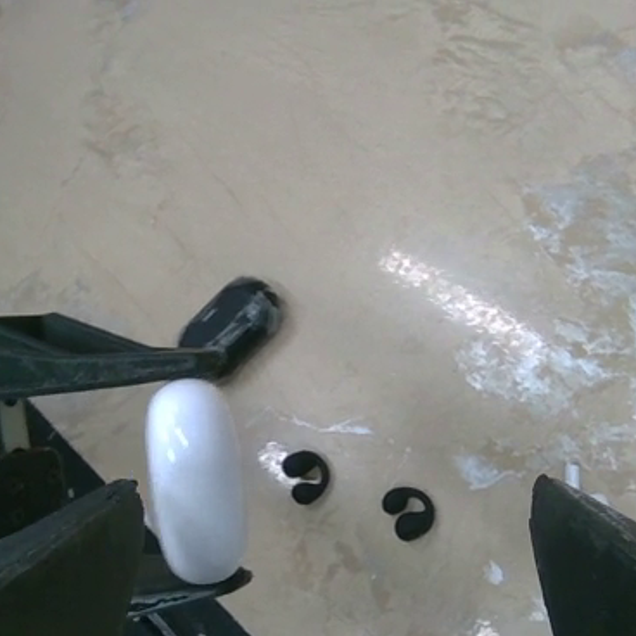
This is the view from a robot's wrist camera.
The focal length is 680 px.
If the gripper were to line up with the black earbud at [417, 522], would it shift left or right?
Looks like right.
How far in the gripper's pointing direction does the black earbud at [417, 522] lie beyond the fingertips?
About 8.4 centimeters along the axis.
